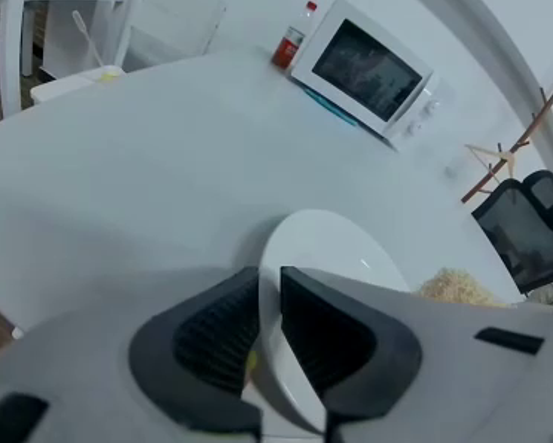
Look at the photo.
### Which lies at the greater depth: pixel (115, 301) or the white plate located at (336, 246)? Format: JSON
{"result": "white plate located at (336, 246)"}

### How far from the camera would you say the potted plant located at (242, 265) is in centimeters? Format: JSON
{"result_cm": null}

